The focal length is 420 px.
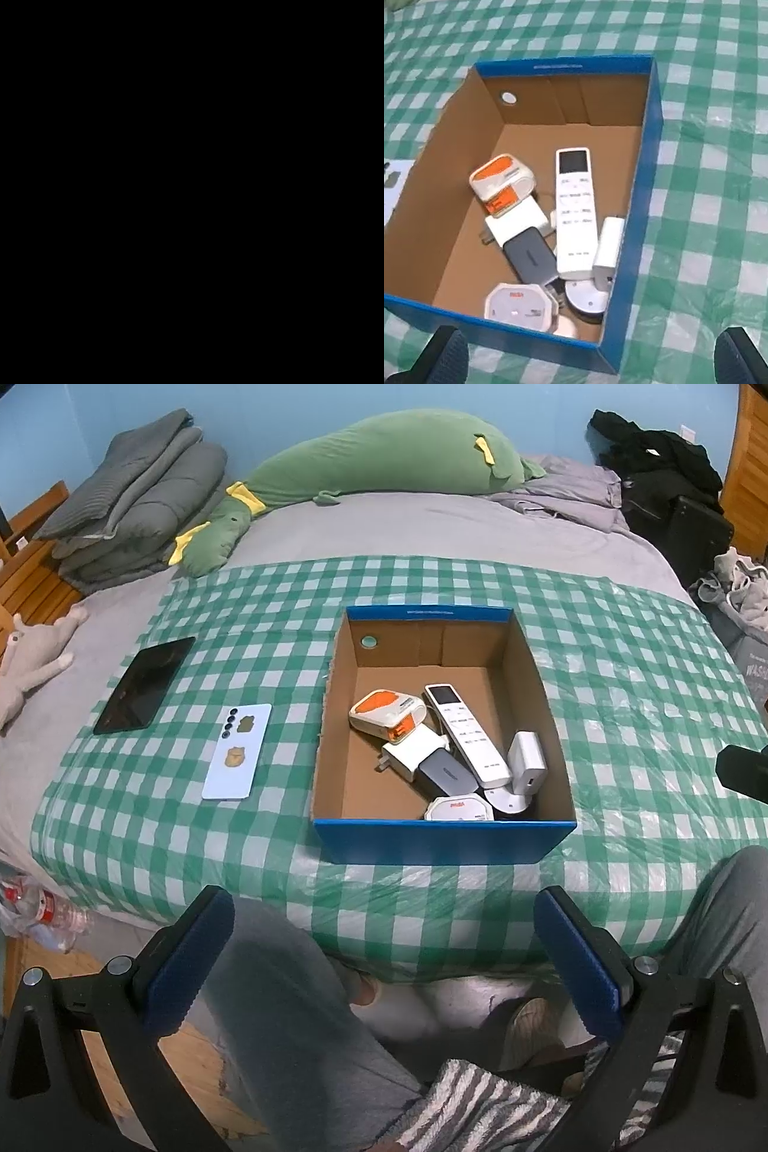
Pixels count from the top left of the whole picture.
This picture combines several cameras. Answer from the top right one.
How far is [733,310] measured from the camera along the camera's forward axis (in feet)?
1.179

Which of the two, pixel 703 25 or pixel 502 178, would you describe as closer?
pixel 502 178

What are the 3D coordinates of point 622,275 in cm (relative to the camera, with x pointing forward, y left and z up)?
(32.3, -3.6, -6.5)

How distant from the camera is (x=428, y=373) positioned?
0.093 metres

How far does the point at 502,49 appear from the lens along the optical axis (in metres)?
0.680

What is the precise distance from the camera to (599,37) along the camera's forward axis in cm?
63.0

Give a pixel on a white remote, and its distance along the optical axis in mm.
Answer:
[576, 211], 428 mm

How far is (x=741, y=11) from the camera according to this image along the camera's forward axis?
1.941ft

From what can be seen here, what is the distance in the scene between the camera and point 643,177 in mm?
379

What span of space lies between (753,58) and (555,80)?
27.7cm

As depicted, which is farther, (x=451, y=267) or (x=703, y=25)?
(x=703, y=25)

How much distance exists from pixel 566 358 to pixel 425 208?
0.711 ft

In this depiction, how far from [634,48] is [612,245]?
359 millimetres

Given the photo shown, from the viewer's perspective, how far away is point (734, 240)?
0.399 metres

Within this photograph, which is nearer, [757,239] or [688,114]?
[757,239]

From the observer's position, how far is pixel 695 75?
0.536 m

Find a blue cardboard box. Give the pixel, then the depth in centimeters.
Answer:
(487, 327), 30.2 centimeters

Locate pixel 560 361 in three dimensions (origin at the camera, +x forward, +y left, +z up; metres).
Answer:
(0.354, 0.015, -0.151)

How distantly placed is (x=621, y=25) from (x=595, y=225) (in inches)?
14.75
